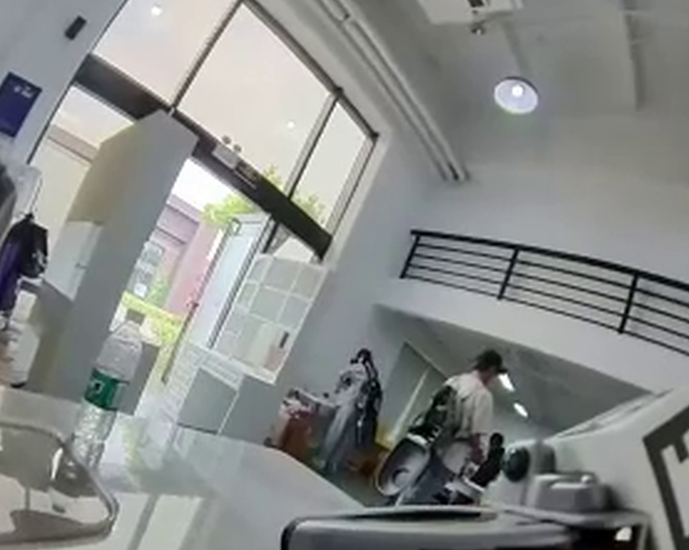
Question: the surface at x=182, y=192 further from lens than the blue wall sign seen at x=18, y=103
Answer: yes

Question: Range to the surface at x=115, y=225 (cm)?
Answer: It's about 168.6 centimeters away.

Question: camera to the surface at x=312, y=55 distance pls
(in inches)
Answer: 187.0 inches or so.

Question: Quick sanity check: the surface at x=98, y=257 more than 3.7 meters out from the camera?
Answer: no

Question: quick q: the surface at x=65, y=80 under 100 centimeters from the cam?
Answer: no

